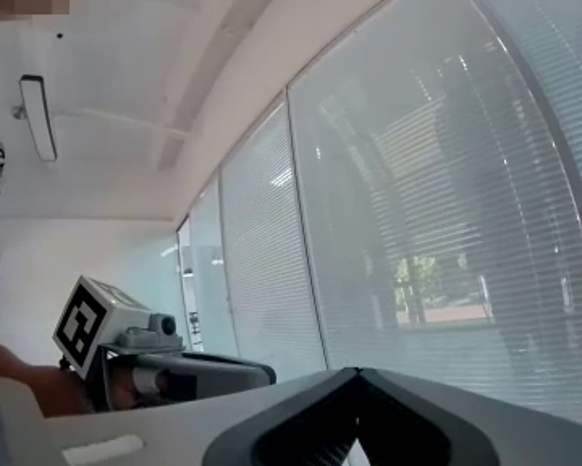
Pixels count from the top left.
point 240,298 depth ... 1.92 metres
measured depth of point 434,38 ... 0.73 metres
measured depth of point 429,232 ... 0.74 metres
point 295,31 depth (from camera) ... 1.52 metres
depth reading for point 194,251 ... 2.95 metres
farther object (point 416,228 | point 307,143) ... Point 307,143
